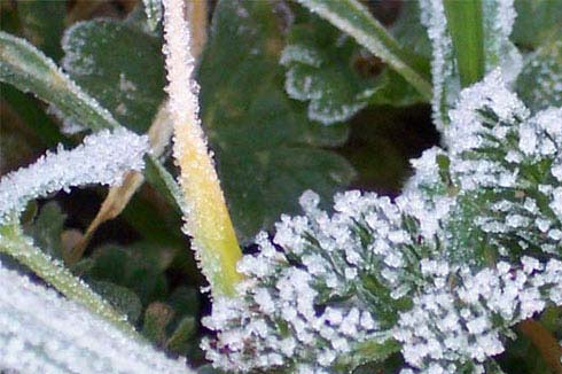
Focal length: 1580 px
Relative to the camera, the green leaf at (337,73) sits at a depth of 15 cm.
